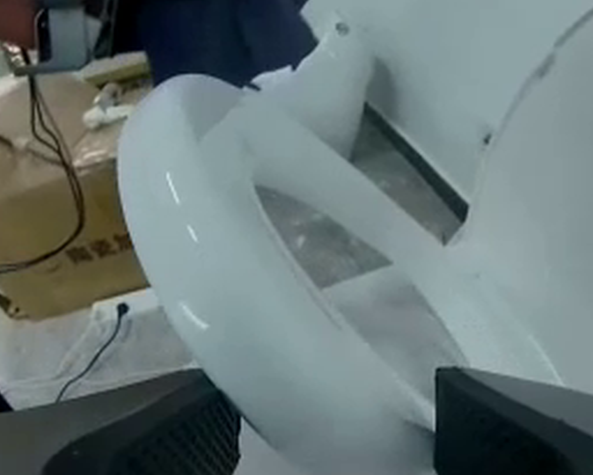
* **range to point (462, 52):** 84 centimetres
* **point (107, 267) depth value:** 95 centimetres
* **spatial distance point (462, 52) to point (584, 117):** 73 centimetres
